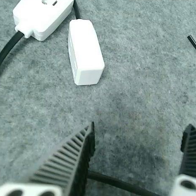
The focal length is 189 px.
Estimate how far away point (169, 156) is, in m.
0.182
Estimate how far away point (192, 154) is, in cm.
8.8
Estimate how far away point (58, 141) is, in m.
0.146
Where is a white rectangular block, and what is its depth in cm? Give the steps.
Location: (84, 53)
Edge pixels: (78, 19), (91, 84)
Apparent size = √((91 - 78)² + (84 - 19)²) = 66 px
Actual size ≈ 5.5 cm
Depth = focal length × actual size / apparent size = 189 × 5.5 / 66 = 15.8 cm
